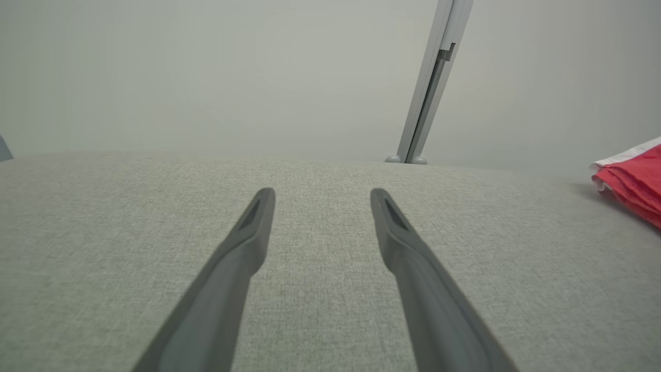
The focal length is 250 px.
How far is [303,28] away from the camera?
488 mm

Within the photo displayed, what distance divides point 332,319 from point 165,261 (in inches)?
4.39

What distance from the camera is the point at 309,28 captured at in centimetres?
48.7

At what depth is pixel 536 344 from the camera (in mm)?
132

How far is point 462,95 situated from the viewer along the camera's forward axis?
1.898ft

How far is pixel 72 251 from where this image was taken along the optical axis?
162mm

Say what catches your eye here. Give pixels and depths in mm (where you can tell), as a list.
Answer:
- metal post [430, 87]: 580 mm
- garment [629, 179]

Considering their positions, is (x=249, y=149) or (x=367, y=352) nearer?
(x=367, y=352)

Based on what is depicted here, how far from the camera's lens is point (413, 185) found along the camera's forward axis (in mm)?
272

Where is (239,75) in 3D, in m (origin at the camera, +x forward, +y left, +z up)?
(0.527, 0.185, 0.217)

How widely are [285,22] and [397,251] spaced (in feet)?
1.728

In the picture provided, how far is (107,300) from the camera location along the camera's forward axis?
136mm

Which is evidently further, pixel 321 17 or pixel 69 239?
pixel 321 17

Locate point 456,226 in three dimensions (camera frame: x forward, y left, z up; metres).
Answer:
(0.214, -0.108, -0.040)

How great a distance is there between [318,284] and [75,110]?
717 mm

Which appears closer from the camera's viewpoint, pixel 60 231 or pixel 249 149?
pixel 60 231

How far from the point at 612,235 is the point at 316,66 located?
507 millimetres

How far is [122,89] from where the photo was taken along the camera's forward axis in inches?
20.79
